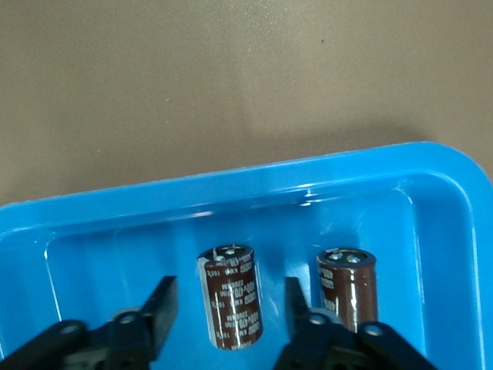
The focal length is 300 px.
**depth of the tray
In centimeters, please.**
13.7 centimetres.

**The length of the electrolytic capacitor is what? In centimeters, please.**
5.3 centimetres.

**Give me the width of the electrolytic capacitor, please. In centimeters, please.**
2.8 centimetres.

